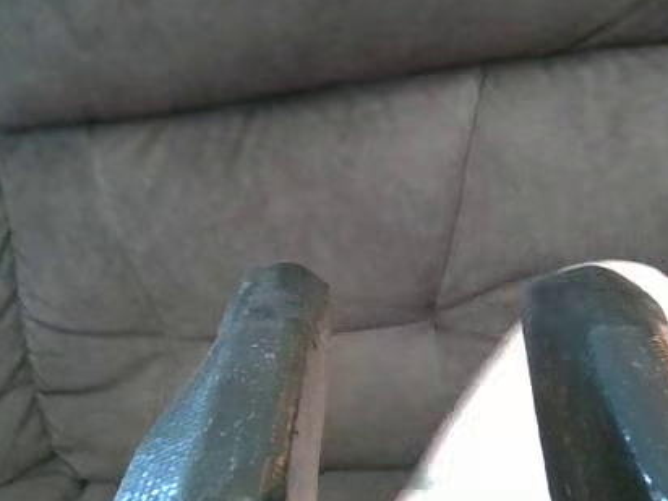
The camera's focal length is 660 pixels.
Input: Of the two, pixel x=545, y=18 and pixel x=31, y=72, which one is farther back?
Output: Pixel x=31, y=72
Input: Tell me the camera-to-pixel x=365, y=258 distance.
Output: 521 mm
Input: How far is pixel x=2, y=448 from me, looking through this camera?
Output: 635 mm
